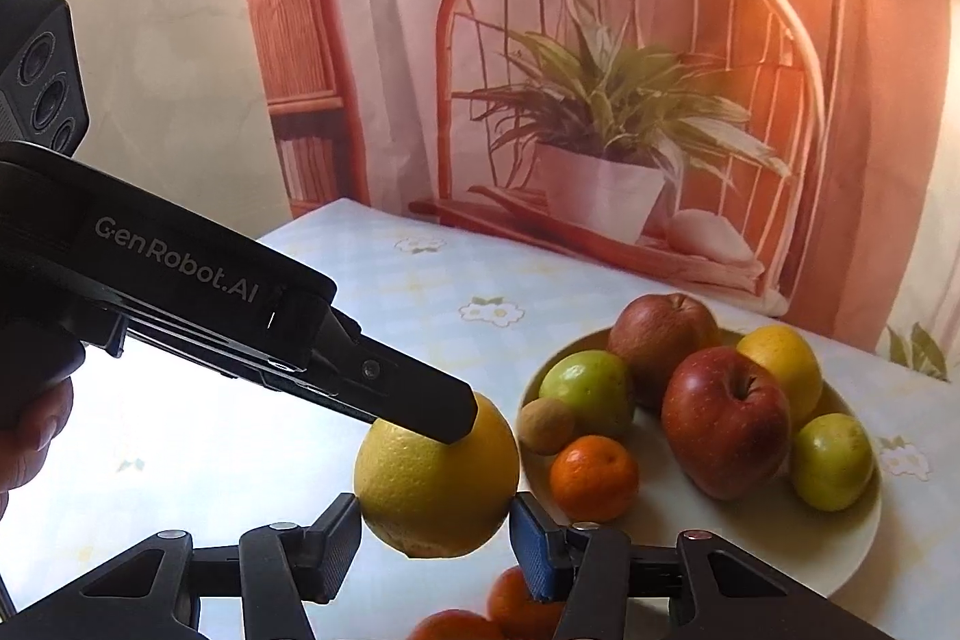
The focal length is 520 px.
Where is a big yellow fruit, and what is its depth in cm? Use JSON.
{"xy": [430, 498], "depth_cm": 12.6}
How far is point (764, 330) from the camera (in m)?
0.238
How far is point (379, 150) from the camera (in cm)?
61.3
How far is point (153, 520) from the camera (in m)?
0.244
